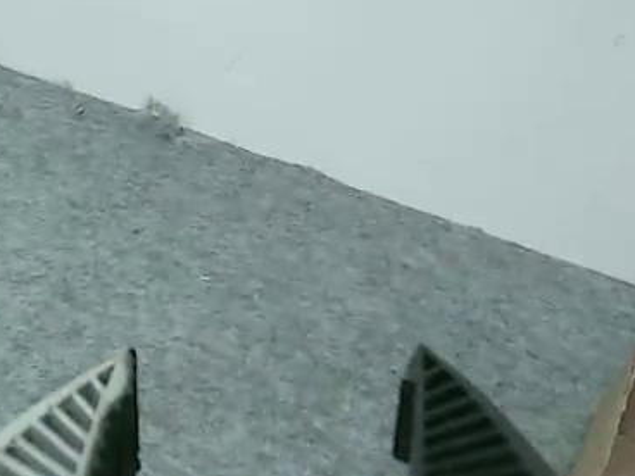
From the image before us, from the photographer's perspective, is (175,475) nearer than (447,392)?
No

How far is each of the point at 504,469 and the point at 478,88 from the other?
420mm

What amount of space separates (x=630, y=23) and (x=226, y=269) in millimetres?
257

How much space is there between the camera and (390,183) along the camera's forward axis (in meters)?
0.539

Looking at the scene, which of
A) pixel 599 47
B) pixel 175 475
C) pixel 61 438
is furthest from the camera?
pixel 599 47

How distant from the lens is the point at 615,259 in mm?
519

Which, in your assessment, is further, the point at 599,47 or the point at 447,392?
the point at 599,47

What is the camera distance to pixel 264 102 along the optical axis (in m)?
0.539

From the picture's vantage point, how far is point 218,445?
0.304m

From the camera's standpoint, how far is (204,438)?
0.997 ft

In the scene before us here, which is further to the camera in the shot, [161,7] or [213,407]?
[161,7]

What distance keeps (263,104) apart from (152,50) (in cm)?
8.9

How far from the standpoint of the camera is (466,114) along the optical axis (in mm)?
505

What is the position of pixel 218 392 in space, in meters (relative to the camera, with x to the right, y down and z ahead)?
(-0.042, 0.066, 0.327)

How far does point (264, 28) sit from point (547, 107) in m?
0.184

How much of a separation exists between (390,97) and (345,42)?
0.046m

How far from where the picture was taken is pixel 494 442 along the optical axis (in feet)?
0.338

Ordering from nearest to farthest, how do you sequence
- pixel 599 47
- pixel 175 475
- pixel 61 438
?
pixel 61 438, pixel 175 475, pixel 599 47

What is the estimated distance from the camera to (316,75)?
0.523 m

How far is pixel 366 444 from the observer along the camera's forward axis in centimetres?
33.0

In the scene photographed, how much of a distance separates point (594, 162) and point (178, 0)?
0.938 ft

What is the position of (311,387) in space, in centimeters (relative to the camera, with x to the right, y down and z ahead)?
(-0.3, 6.7, 34.9)

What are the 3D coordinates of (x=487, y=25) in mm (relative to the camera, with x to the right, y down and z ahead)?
(99, -125, 475)
